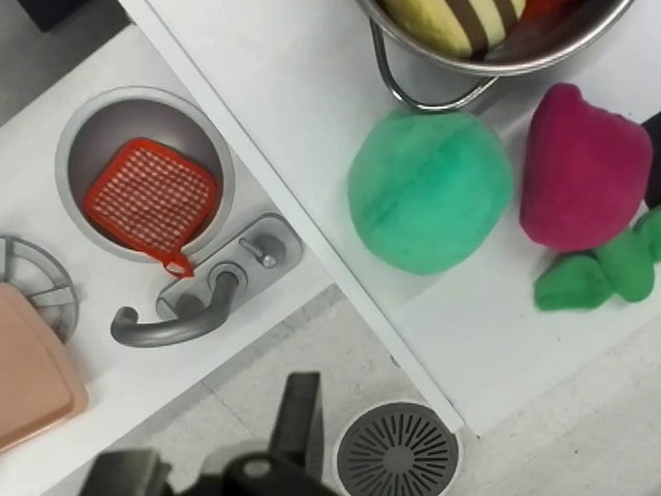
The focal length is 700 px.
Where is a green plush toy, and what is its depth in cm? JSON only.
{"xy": [428, 194], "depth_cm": 26.4}
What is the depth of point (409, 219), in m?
0.27
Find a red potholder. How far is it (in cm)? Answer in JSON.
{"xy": [151, 197], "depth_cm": 69.7}
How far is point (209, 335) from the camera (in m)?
0.71
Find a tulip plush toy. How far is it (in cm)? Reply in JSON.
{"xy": [585, 174], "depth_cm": 28.4}
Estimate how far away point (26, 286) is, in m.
0.67
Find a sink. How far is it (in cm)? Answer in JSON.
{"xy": [64, 174], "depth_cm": 65.3}
